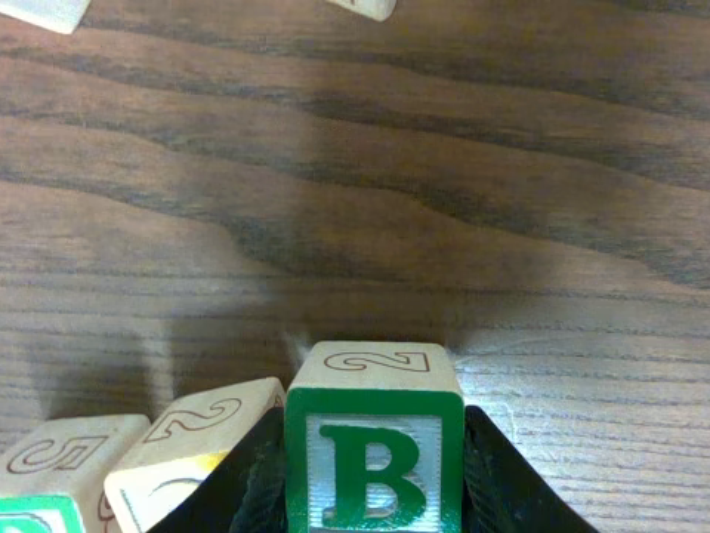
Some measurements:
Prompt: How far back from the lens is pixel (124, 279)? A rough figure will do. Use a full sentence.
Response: The distance from the camera to pixel (124, 279) is 115 millimetres.

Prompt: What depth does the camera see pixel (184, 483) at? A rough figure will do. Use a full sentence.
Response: Pixel (184, 483) sits 94 millimetres from the camera.

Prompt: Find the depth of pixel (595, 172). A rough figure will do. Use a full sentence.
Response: From the viewpoint of this photo, pixel (595, 172) is 99 millimetres away.

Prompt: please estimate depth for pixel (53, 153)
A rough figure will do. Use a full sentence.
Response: The camera sees pixel (53, 153) at a depth of 110 millimetres.

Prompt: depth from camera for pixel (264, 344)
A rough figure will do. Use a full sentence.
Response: The photo places pixel (264, 344) at a depth of 116 millimetres.

